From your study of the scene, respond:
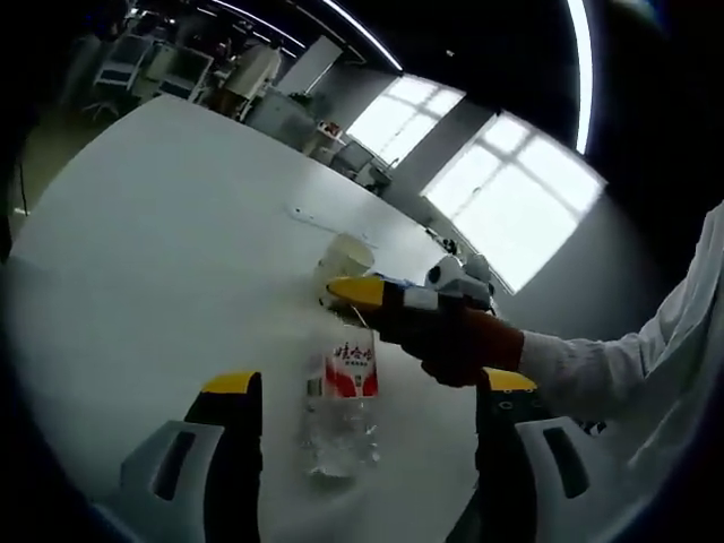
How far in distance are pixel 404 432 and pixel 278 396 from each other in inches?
6.17

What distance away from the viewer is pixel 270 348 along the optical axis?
0.690ft

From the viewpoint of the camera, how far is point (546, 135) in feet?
6.287

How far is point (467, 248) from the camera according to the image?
8.235 feet

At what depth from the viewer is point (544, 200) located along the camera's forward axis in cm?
199.7

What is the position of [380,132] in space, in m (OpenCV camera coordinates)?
(0.198, -2.364, 3.670)

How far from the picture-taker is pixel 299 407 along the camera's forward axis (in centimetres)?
18.1

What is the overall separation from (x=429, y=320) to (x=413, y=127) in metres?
3.886

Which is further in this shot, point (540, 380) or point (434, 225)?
point (434, 225)

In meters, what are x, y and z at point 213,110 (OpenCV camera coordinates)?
(-1.650, -1.677, 1.690)

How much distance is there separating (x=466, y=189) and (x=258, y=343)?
293.1 cm

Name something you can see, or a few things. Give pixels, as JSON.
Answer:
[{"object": "water bottle", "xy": [343, 398]}]

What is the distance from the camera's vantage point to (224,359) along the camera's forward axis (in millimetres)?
166

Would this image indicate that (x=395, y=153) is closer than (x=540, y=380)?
No

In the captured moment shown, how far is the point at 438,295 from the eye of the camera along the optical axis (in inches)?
8.26

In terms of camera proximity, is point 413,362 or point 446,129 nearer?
point 413,362

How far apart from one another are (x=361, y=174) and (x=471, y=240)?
1771 mm

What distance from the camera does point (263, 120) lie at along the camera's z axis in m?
1.189
